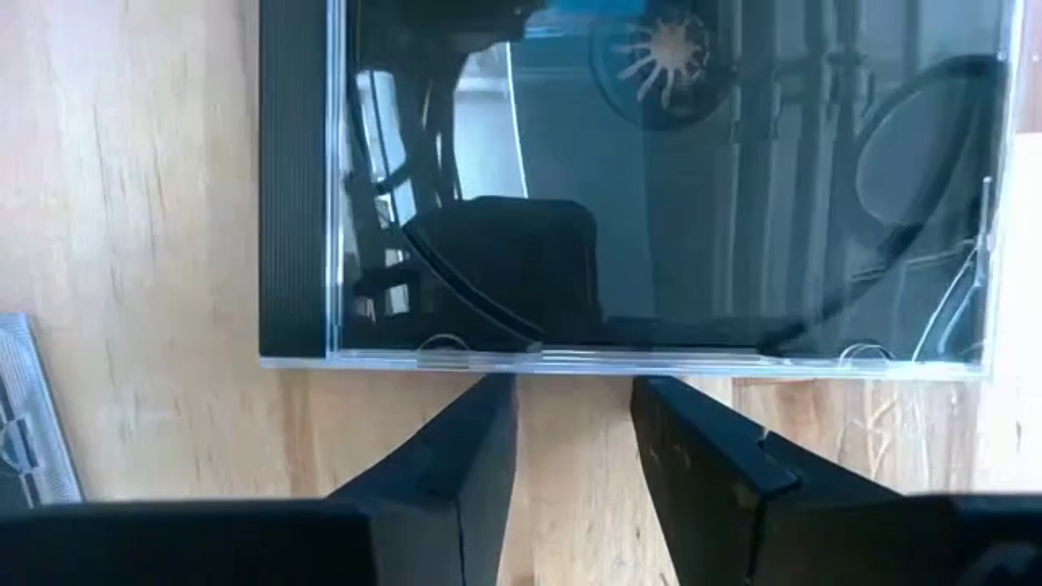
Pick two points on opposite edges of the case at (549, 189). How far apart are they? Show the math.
Real size ~ 13.0 cm
Edge pixels: (261, 189), (1002, 189)
Apparent size = 1002 - 261 = 741 px
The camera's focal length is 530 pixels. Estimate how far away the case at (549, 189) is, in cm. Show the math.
Distance = focal length * real size / apparent size = 530 * 13.0 / 741 = 9.3 cm
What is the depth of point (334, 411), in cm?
9.3
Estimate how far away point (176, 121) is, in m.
0.09
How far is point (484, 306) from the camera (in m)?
0.09
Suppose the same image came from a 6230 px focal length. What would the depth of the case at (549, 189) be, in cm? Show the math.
Distance = focal length * real size / apparent size = 6230 * 13.0 / 741 = 109.3 cm
